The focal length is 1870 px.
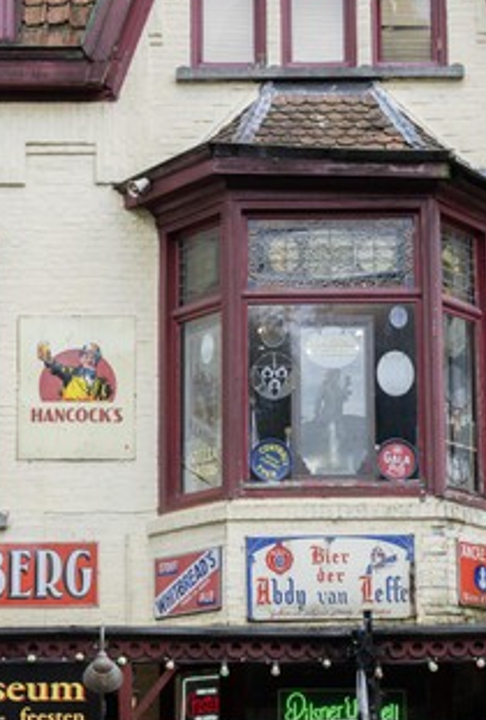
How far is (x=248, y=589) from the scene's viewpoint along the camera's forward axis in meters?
13.1

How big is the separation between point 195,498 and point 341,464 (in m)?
1.10

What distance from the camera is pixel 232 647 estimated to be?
12.1m

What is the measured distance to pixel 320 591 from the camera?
43.0 ft

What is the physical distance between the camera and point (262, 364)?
542 inches

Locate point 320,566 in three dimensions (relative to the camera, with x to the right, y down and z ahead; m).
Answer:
(0.55, 1.46, 13.17)

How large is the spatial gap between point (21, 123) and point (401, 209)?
308 cm

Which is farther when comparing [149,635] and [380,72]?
[380,72]

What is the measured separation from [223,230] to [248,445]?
64.7 inches

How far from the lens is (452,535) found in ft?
43.9

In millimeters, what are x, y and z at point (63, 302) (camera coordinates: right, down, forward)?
(-1376, -443, 14361)

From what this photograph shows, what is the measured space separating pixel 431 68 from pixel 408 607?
4.45 m

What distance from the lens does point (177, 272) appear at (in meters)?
14.4

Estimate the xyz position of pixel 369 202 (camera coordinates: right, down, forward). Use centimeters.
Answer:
(93, -116, 1397)

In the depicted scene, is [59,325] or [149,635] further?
[59,325]

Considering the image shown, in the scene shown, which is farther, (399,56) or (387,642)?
(399,56)

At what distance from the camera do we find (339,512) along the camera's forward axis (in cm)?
1330

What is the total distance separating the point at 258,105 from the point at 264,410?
8.36 feet

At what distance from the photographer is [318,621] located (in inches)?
514

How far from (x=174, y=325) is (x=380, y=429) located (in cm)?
182

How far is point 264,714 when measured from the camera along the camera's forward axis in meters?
13.9
